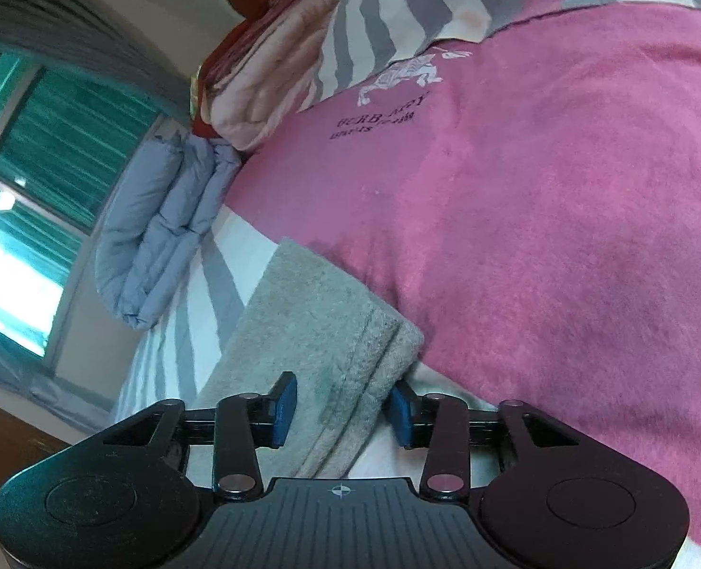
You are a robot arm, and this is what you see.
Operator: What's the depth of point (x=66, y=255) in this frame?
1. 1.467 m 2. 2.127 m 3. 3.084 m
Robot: 1. 1.467 m
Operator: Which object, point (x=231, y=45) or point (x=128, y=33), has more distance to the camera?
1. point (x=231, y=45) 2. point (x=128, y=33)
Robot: 2. point (x=128, y=33)
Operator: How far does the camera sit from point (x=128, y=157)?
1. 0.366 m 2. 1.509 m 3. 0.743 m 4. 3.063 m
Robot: 2. 1.509 m
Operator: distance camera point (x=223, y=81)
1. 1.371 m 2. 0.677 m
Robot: 2. 0.677 m
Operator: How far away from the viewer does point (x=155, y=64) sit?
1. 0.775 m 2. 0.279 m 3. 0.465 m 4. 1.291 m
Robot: 4. 1.291 m
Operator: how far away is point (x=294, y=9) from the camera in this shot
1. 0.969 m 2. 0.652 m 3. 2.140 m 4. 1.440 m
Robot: 2. 0.652 m
